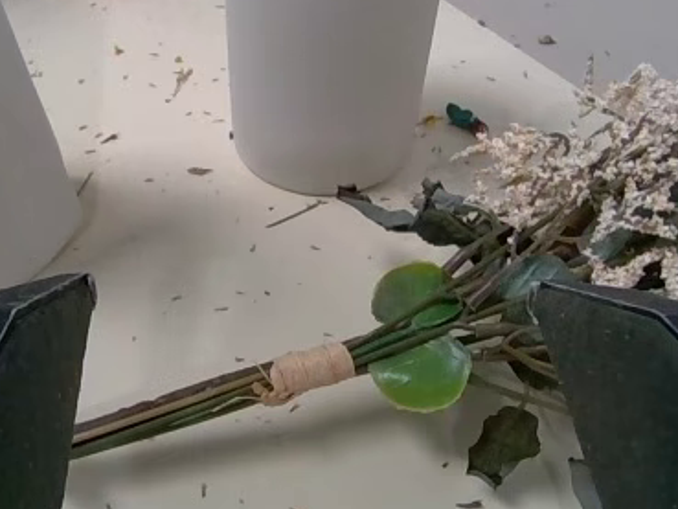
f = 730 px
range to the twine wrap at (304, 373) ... 8.0 inches
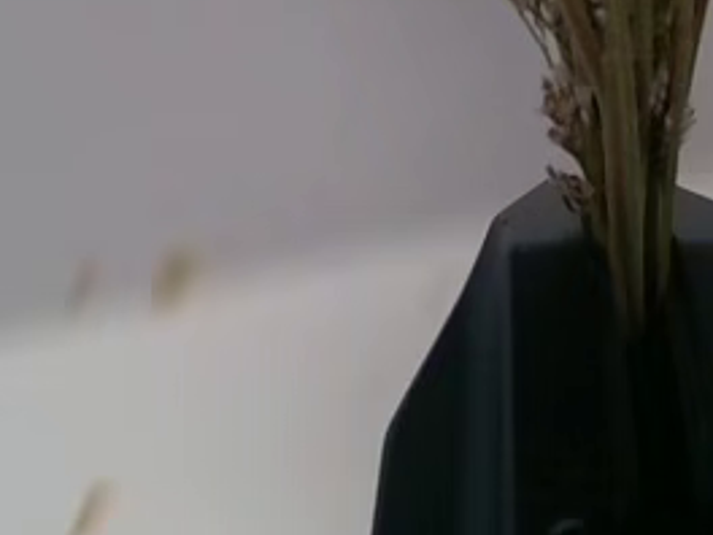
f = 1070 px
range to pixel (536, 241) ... 3.1 inches
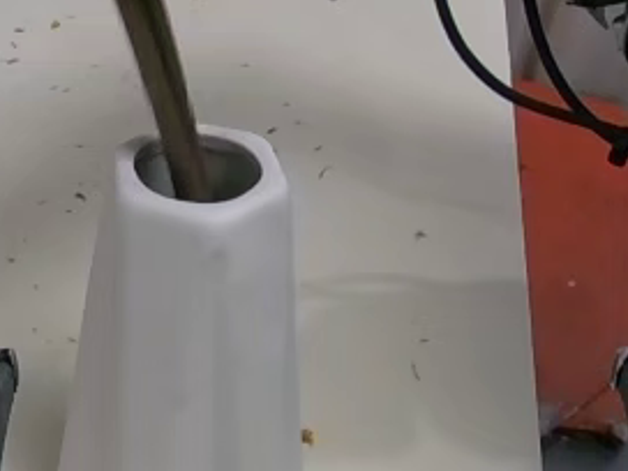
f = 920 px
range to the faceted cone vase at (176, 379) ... 8.3 inches
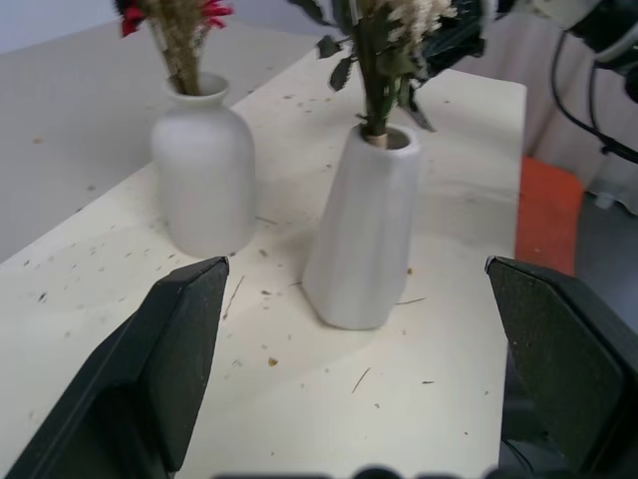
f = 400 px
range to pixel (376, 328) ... 11.5 inches
